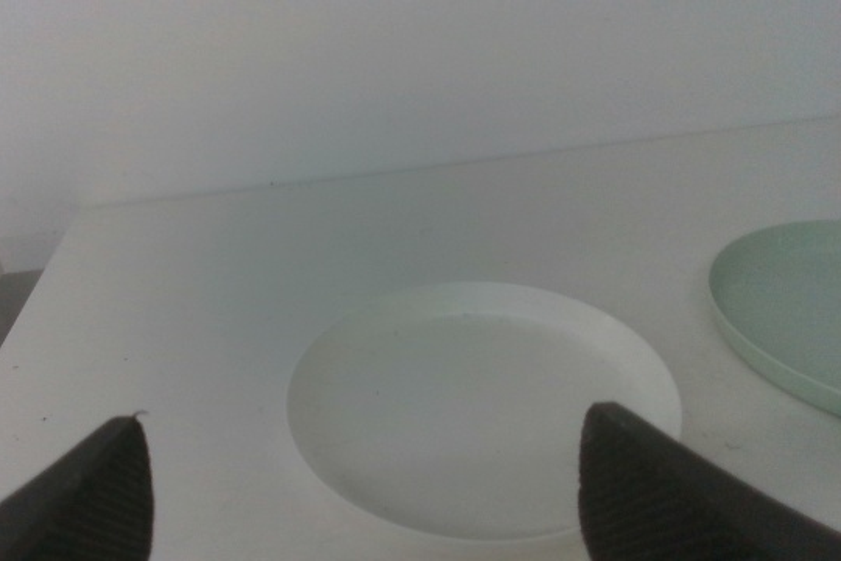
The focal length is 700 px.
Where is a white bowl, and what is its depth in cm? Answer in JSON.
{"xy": [483, 407], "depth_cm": 34.7}
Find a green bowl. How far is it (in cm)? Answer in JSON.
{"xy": [787, 304], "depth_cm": 39.4}
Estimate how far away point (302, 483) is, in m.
0.319
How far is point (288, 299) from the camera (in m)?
0.454
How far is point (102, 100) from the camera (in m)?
0.568
